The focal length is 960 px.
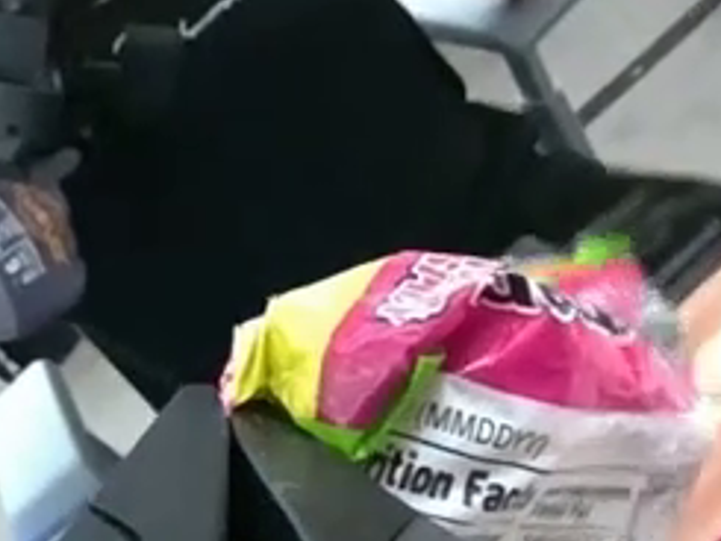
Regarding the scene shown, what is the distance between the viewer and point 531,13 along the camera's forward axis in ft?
2.626

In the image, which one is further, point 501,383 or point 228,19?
point 228,19

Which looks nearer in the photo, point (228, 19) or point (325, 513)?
point (325, 513)

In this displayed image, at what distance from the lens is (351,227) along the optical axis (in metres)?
0.752

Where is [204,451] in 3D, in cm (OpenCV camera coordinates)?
(-1.4, 1.6, 8.5)

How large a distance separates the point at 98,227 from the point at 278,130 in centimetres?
15.1

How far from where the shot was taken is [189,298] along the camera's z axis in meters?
0.744

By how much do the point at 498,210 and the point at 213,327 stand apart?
9.83 inches

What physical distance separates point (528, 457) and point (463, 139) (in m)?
0.710

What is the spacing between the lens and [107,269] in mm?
724

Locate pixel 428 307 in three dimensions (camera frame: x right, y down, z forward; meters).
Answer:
(0.006, 0.004, 0.105)

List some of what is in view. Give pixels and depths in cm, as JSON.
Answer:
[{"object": "bag", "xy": [487, 427], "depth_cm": 10.5}, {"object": "dark shirt", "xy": [222, 1], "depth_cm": 66.4}]

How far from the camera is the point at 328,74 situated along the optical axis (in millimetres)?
711

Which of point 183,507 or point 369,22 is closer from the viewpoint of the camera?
point 183,507

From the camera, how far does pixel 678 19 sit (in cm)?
227.2

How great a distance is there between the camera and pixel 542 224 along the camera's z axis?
827 mm

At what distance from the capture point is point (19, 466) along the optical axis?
84.4 centimetres
